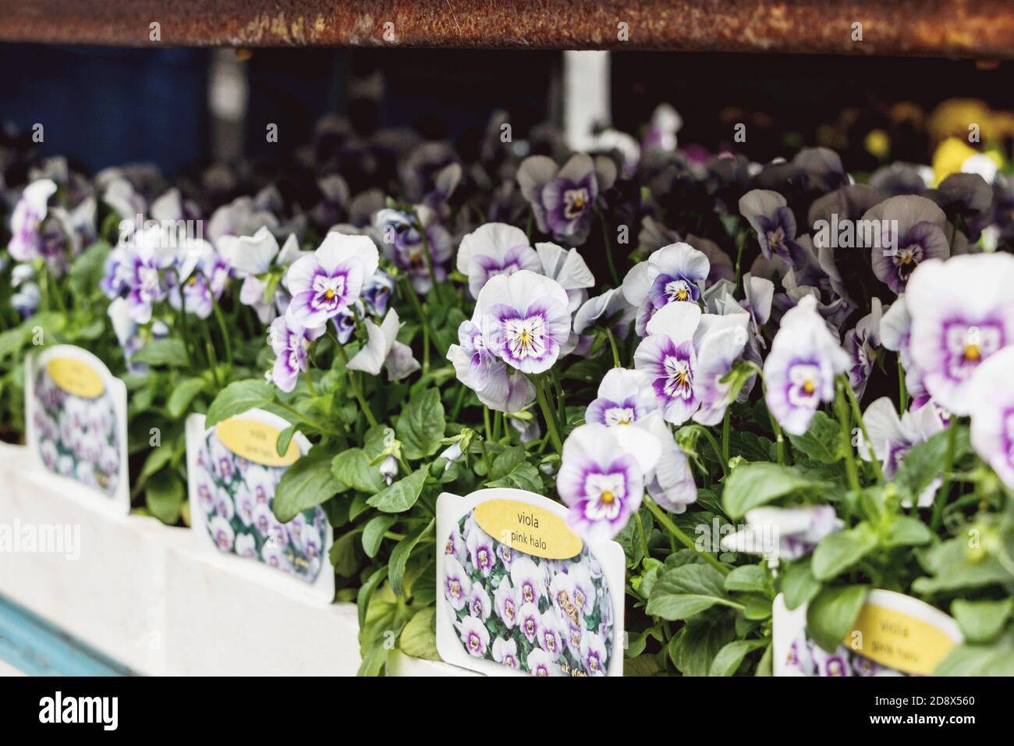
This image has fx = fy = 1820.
Between the white and purple pansy flower near x=801, y=367 and the plant label tag near x=249, y=499, the nearer to the camera turns out to be the white and purple pansy flower.
Width-wise, the green stem near x=845, y=436 comes in at 0.3 cm.
The plant label tag near x=249, y=499 has a width of 5.8 cm.
Seen from the camera, the green stem near x=845, y=436 lies at a depth of 55.5 cm.
The longest measurement of the white and purple pansy flower near x=801, y=367 is around 4.0 cm.
